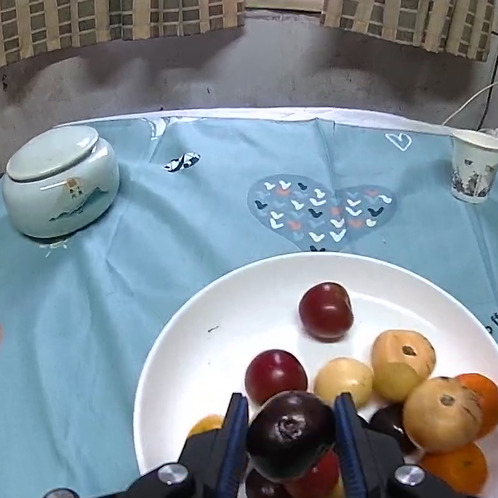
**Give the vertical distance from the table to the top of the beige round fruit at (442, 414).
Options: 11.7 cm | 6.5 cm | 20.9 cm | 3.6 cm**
6.5 cm

